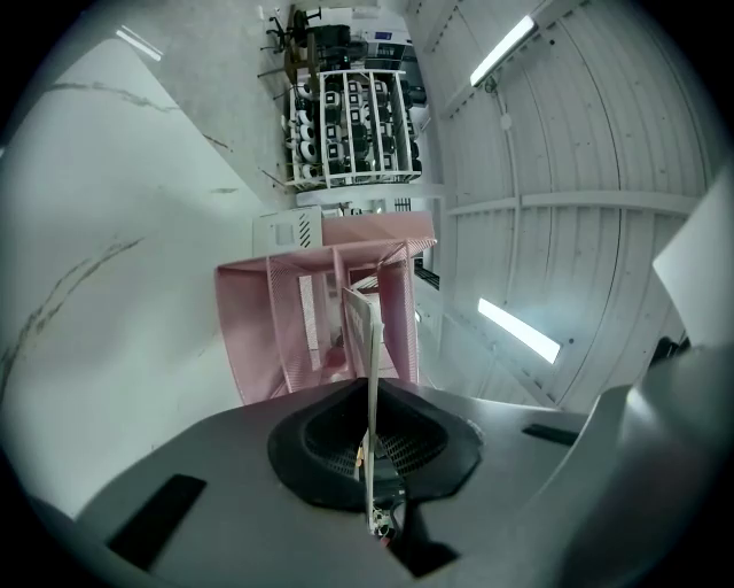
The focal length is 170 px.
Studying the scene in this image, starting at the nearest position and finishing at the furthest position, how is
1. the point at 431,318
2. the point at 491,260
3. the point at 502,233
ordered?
the point at 502,233
the point at 491,260
the point at 431,318

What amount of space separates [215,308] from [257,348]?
0.363ft

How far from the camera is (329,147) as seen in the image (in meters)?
2.201

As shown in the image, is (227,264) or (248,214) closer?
(227,264)

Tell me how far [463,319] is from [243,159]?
3993mm

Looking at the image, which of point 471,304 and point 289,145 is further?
point 471,304

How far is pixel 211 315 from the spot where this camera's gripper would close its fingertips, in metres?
0.214

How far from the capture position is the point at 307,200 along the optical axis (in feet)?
8.621

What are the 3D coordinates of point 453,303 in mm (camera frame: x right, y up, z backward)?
(1843, -234, -3498)

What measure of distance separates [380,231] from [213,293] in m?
0.267

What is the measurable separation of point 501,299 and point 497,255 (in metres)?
0.631

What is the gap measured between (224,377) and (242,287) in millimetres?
136

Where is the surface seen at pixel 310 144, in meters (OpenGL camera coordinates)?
(-0.873, 2.260, -2.081)

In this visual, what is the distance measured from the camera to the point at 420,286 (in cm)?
517.3

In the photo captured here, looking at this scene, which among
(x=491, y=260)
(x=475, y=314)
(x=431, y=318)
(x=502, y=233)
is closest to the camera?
(x=502, y=233)

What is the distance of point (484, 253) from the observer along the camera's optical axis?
94.19 inches

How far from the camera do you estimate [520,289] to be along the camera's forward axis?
1.776 meters

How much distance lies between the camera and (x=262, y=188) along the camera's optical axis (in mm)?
1554

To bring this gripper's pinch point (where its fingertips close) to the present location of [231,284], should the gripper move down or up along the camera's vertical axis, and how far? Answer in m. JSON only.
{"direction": "up", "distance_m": 0.066}

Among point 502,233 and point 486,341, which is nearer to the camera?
point 502,233

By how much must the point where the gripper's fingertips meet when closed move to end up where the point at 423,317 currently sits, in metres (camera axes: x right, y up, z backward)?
(1.682, -0.692, -4.953)

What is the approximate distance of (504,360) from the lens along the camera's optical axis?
1945mm

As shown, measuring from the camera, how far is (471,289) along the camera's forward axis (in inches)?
111.61

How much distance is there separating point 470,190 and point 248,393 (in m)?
3.459

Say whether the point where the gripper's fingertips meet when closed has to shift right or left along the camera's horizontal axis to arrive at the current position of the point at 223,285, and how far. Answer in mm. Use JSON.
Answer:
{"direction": "left", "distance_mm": 207}

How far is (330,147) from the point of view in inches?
86.79

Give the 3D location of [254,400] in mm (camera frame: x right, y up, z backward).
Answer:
(-180, -170, -220)
